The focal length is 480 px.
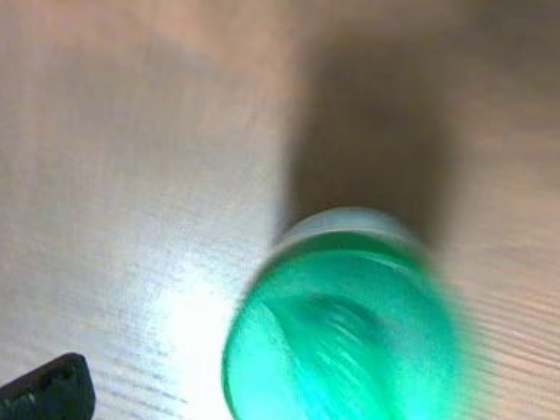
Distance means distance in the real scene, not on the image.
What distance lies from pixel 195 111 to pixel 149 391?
12.3 centimetres

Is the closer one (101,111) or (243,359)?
(243,359)

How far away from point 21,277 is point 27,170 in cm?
4.6

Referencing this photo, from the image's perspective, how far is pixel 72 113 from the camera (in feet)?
0.667

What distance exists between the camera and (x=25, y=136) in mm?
207

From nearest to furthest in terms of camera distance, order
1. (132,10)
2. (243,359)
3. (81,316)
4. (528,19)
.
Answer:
(243,359) → (528,19) → (132,10) → (81,316)

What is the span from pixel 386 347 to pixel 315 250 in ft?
0.098

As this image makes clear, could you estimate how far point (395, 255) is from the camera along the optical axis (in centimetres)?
11.8

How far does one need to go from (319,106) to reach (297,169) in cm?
2.7

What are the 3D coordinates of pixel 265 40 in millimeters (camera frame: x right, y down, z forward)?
(-5, -66, 189)

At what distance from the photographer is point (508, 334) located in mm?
192

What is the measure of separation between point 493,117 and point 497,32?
0.033 metres

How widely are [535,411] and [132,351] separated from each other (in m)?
0.179

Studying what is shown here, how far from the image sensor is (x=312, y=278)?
11.6 cm

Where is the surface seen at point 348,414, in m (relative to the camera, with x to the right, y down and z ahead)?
(0.017, 0.051, 0.116)

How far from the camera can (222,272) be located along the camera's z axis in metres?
0.204

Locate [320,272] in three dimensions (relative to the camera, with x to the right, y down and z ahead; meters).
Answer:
(0.010, 0.015, 0.116)

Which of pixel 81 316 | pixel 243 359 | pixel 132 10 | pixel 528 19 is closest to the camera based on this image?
pixel 243 359

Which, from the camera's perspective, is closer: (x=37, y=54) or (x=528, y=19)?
(x=528, y=19)

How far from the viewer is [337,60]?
18.6cm

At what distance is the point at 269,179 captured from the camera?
0.196 meters

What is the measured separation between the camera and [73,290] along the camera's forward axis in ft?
0.701

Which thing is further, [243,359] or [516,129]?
[516,129]
